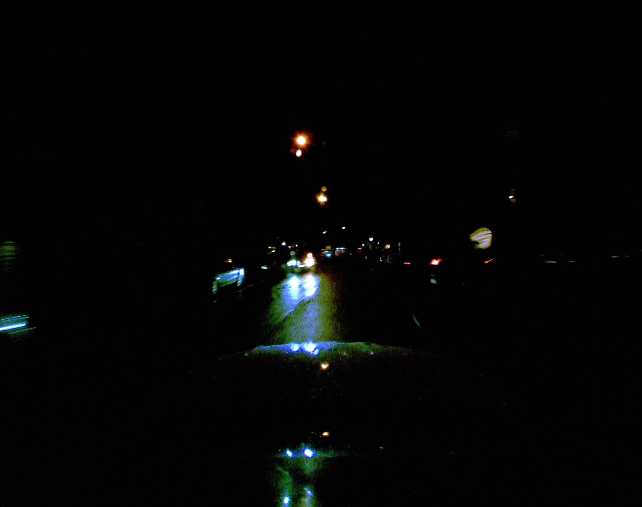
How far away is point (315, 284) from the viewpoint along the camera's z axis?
1144 centimetres

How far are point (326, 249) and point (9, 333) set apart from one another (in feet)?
143

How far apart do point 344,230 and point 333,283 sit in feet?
125

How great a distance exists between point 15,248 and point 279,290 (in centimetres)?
854

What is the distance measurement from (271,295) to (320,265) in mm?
38148

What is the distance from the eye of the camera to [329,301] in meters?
7.35

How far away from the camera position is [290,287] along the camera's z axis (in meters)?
10.4

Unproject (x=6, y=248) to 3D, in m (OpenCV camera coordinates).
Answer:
(-10.00, -0.11, 7.53)

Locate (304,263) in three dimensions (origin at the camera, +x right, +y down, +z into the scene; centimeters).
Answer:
(-180, 96, 2072)

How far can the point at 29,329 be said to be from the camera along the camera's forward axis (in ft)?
12.2

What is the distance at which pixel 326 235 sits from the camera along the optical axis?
1851 inches

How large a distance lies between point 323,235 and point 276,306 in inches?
1586

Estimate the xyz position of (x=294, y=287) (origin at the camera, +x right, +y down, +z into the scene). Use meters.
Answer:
(-1.35, 1.53, 10.45)

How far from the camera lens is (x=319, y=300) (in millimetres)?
7470

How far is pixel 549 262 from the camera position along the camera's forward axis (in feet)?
56.8

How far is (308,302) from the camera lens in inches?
290

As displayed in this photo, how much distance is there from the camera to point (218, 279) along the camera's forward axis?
33.8 ft

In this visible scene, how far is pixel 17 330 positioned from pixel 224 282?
7.02 m
